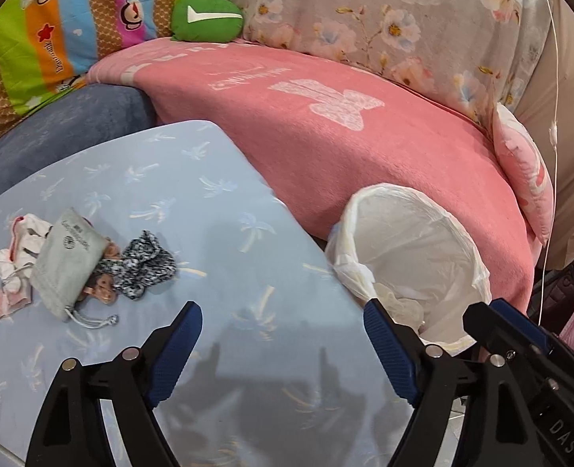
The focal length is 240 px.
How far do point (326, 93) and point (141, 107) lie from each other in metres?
0.52

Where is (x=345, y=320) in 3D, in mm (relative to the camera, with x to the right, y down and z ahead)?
(55, 81, 214)

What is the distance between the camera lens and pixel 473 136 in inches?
23.70

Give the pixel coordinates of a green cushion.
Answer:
[207, 17]

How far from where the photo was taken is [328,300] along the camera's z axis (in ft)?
0.74

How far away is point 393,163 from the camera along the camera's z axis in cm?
35.5

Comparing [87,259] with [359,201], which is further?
[359,201]

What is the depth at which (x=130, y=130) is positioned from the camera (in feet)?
1.84

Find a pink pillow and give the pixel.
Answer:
(523, 172)

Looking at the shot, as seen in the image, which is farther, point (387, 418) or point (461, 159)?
point (461, 159)

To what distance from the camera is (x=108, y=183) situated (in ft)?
0.88

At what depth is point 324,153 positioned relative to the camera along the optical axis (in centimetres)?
39.3

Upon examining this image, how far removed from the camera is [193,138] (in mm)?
361

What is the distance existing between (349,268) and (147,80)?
0.68 m

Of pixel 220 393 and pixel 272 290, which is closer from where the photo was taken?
pixel 220 393

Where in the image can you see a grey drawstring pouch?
[66, 255]

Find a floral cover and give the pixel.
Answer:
(397, 24)

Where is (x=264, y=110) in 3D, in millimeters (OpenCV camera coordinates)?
(-40, -222, 399)

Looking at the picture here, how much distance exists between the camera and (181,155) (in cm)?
32.7

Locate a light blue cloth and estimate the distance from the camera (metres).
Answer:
(158, 199), 0.266 metres

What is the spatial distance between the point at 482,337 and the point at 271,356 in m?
0.16

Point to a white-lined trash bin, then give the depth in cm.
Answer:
(409, 250), 40.2 cm

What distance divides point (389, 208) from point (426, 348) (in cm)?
32.4
